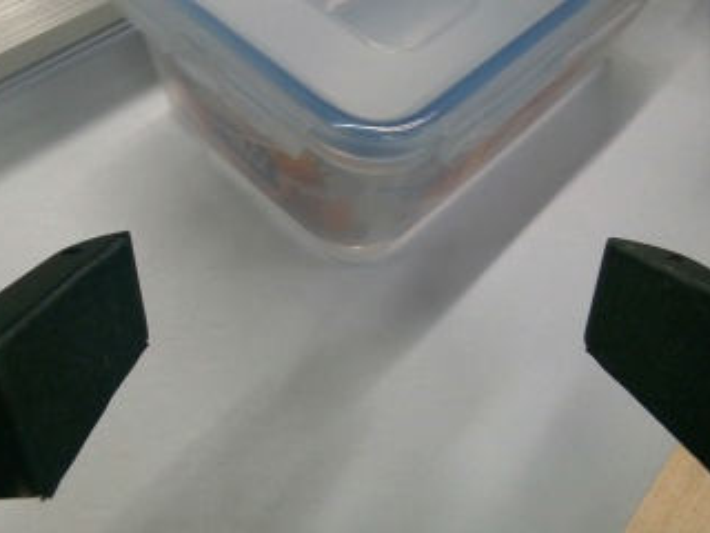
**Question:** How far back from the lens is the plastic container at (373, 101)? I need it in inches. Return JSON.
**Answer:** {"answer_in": 4.4}

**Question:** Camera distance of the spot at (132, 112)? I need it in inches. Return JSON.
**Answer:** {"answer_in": 7.6}

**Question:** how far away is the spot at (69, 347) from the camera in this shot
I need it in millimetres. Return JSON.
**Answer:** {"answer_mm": 70}

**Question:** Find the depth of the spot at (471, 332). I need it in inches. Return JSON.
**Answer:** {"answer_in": 6.2}

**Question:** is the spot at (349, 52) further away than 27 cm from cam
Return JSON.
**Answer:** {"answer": false}

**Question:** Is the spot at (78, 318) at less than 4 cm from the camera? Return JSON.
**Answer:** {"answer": false}

